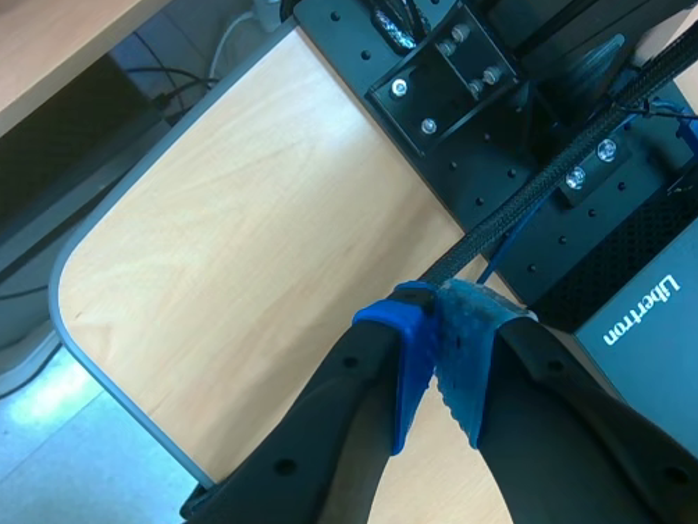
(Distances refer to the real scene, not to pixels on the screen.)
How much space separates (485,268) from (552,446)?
302mm

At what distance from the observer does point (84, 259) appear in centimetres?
34.8

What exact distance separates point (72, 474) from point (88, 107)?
810 millimetres

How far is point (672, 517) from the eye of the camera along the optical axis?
0.06 meters

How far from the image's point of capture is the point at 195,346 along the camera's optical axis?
357 mm

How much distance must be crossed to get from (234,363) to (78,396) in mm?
826

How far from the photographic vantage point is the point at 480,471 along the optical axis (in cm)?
38.4

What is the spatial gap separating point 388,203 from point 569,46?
15.1 cm

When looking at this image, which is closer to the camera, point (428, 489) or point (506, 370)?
point (506, 370)

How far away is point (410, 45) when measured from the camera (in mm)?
353

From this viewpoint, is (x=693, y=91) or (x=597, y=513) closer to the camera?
(x=597, y=513)

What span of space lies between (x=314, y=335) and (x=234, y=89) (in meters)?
0.17

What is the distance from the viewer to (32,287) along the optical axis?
24.35 inches

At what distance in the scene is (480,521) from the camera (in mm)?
385

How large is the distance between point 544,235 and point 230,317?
0.22m

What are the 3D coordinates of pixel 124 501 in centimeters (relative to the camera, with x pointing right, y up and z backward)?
(-42.9, -45.9, -105.1)

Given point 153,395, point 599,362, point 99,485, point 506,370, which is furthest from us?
point 99,485

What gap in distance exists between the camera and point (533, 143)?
0.36 meters

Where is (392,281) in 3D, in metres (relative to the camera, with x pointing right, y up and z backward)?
(0.030, -0.013, -0.372)

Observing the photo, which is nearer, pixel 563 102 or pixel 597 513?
pixel 597 513

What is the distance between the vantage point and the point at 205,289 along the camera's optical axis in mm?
357

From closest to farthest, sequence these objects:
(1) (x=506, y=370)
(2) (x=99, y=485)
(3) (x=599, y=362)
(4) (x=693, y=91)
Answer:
(1) (x=506, y=370) < (3) (x=599, y=362) < (4) (x=693, y=91) < (2) (x=99, y=485)

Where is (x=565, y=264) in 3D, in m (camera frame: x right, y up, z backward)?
(0.153, -0.002, -0.377)
